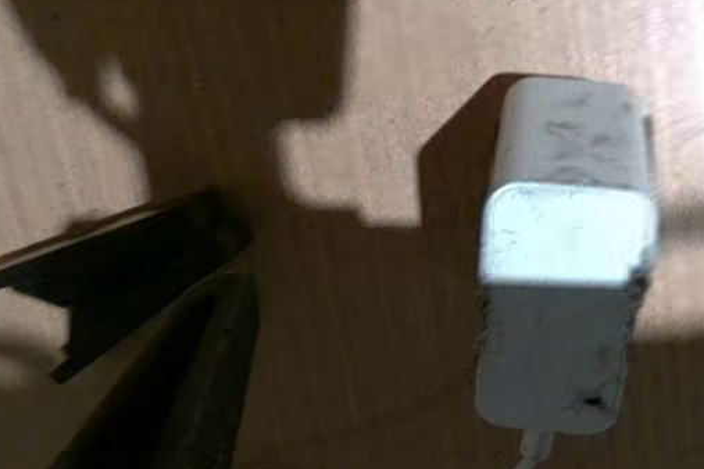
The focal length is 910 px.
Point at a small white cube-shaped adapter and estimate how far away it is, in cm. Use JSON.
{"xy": [570, 219], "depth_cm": 15.6}
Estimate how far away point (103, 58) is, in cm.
22.5
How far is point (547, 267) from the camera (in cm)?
16.0
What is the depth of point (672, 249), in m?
0.217
